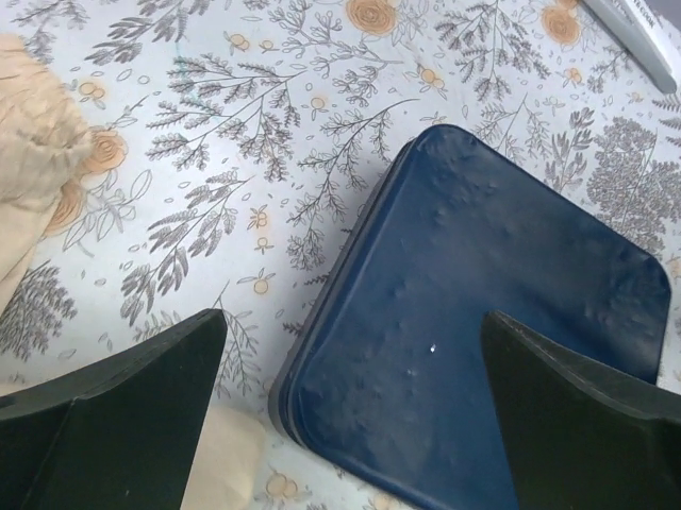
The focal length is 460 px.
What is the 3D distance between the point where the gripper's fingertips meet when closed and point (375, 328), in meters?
0.06

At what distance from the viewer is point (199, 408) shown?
5.02 inches

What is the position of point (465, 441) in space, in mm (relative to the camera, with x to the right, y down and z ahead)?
(58, 86, 207)

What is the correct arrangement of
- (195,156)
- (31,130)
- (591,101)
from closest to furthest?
(31,130) → (195,156) → (591,101)

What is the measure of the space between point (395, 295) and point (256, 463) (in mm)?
109

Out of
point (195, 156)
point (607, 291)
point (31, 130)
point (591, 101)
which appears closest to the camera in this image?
point (31, 130)

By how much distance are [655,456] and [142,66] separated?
321 mm

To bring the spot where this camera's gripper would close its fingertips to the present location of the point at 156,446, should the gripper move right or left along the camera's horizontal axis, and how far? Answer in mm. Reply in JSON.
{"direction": "left", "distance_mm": 44}

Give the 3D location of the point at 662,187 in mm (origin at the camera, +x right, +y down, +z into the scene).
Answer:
(274, -58, 375)

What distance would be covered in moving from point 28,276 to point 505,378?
0.789ft

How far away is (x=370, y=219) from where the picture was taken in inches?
9.07

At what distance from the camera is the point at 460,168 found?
24.7 centimetres

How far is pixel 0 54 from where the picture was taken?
0.24 m

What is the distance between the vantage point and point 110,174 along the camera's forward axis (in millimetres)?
268

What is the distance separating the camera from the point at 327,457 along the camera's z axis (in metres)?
0.19

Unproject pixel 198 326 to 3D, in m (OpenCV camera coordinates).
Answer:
(-0.039, 0.020, 0.126)

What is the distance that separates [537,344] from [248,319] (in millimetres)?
186

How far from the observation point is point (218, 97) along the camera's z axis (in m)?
0.30

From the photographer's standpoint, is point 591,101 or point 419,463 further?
point 591,101

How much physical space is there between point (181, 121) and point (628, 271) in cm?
28.3

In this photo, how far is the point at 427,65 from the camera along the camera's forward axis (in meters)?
0.35

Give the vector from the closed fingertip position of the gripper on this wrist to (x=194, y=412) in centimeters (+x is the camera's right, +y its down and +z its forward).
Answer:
(-4.4, 2.2, -2.5)

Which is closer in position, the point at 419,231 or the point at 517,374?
the point at 517,374

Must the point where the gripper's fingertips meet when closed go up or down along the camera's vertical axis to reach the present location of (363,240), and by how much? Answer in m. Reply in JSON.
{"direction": "up", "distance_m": 0.027}

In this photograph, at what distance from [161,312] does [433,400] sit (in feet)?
0.50

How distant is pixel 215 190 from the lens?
0.28m
